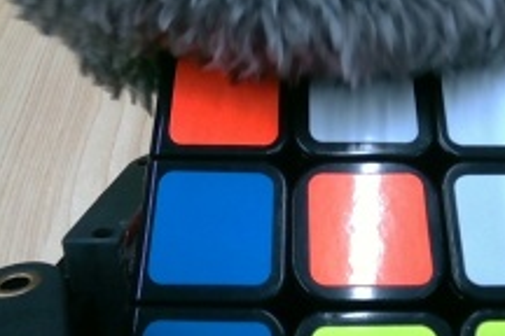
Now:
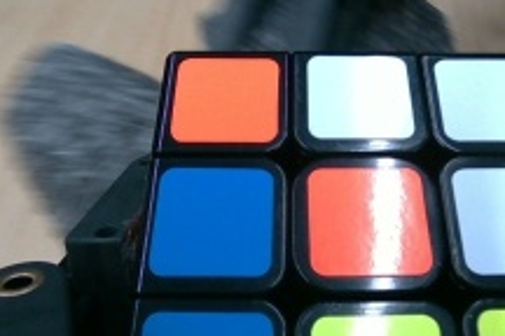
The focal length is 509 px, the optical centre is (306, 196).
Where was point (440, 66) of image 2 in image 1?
moved
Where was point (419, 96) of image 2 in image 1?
moved
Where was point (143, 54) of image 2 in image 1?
out of view
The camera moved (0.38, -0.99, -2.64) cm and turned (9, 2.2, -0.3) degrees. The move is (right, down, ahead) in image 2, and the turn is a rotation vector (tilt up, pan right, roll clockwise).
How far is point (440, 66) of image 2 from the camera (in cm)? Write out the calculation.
In image 1: it moved, so can't triangulate
Estimated depth ~ 8.9 cm
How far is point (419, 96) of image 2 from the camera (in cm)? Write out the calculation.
In image 1: it moved, so can't triangulate
Estimated depth ~ 8.6 cm
